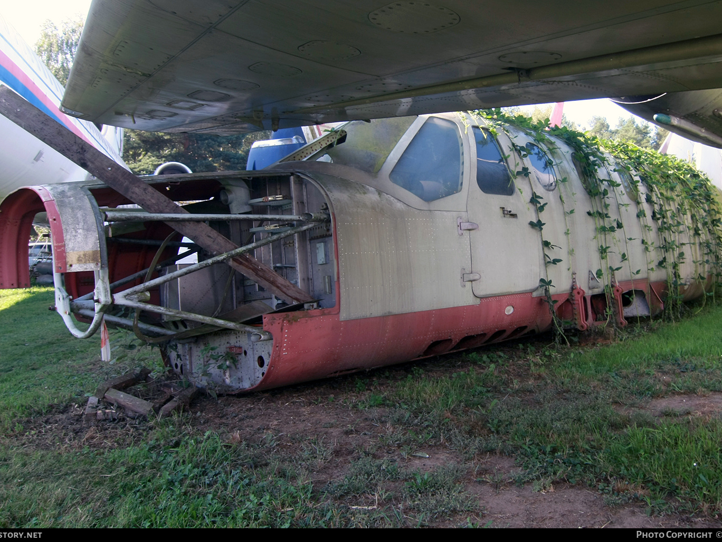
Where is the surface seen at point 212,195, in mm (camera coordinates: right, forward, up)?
(-1620, 5724, 824)

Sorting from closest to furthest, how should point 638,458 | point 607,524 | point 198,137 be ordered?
1. point 607,524
2. point 638,458
3. point 198,137

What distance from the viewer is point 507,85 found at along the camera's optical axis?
365 cm

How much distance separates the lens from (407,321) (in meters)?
4.84

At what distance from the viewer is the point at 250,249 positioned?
4316mm

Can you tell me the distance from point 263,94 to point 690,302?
9877 mm

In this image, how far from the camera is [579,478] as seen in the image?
2972 mm

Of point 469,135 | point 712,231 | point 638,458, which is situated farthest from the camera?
point 712,231

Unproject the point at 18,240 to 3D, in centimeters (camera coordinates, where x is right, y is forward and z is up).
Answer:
(-284, 435, 26)

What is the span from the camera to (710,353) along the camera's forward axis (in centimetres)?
569

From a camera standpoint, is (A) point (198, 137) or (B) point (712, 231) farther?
(A) point (198, 137)

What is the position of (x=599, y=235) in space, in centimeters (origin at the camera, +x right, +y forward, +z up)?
(323, 704, 48)

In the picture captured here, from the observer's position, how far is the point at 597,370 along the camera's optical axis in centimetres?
529

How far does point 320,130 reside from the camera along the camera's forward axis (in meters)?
9.33

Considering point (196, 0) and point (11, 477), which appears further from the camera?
point (11, 477)

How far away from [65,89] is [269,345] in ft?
9.49

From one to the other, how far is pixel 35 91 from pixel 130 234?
8.49 metres

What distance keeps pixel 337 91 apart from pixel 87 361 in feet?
16.8

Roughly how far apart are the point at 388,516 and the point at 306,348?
1.89 m

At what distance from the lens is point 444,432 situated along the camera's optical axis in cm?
375

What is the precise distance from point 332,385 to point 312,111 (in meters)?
2.61

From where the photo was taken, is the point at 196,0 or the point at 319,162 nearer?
the point at 196,0

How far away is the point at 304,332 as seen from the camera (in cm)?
427
